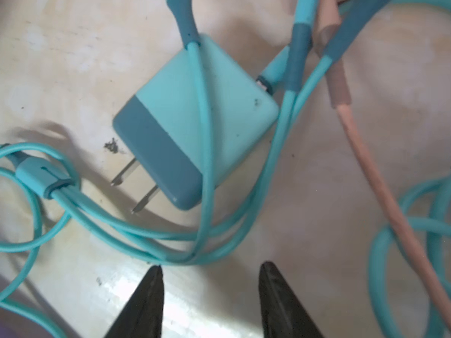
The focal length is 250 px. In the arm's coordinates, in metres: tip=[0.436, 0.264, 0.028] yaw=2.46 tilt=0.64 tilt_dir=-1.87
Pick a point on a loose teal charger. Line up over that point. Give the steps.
Loose teal charger: at (172, 109)
Spot straight below the gripper: (215, 264)
Gap right in the image ≈ -0.007 m
Gap up in the image ≈ 0.056 m
Image right, in the arm's axes = (cos(yaw), sin(yaw)) = (cos(2.46), sin(2.46)) = (-0.777, 0.630)
Image up, in the arm's axes = (-sin(yaw), cos(yaw)) = (-0.630, -0.777)
Move = gap right * image right + gap up * image up = -0.007 * (-0.777, 0.630) + 0.056 * (-0.630, -0.777) = (-0.030, -0.048) m
Target = tip + move = (0.436, 0.264) + (-0.030, -0.048) = (0.406, 0.216) m
Distance to move = sqrt((-0.030)^2 + (-0.048)^2) = 0.057 m
Lined up already (within 0.02 m)? 0.057 >= 0.02, so no
